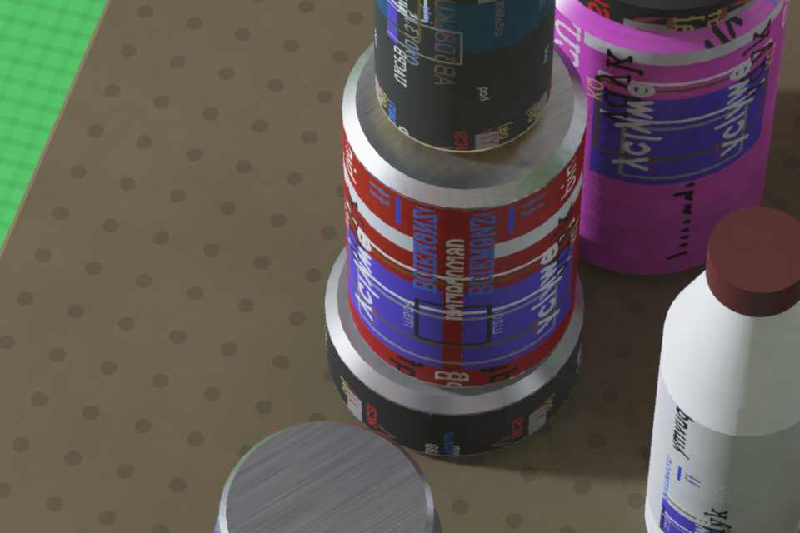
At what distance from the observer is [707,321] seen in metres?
1.048

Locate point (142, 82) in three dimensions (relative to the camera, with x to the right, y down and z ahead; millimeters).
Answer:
(-91, -65, 1259)

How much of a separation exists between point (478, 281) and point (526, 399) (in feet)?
0.241

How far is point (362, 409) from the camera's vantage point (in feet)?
3.836

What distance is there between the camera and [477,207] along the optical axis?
1058mm

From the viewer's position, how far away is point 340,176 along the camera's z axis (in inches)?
48.69

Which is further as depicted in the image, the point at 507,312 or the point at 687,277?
the point at 687,277

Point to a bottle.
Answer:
(732, 387)

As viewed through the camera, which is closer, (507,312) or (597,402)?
(507,312)

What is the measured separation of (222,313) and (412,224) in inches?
5.96

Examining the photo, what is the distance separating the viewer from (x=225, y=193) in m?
1.233

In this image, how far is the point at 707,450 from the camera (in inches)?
42.61

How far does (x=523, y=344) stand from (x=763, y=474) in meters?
0.091

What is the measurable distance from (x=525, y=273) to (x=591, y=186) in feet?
0.278

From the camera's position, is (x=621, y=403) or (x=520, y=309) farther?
(x=621, y=403)

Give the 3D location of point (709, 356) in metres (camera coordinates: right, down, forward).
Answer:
(0.091, 0.027, 1.052)

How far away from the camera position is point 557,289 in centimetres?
112.2

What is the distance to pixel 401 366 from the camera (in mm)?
1143
